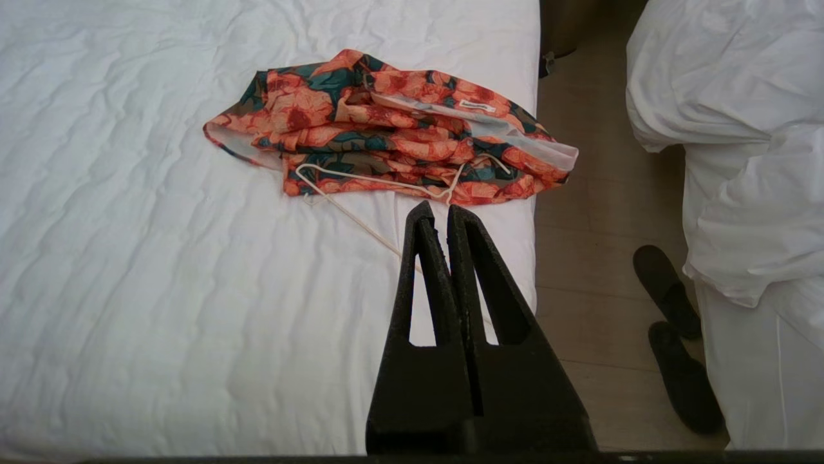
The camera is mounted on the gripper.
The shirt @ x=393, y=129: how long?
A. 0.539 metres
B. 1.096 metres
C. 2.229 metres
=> A. 0.539 metres
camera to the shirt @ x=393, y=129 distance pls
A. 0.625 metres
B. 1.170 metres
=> A. 0.625 metres
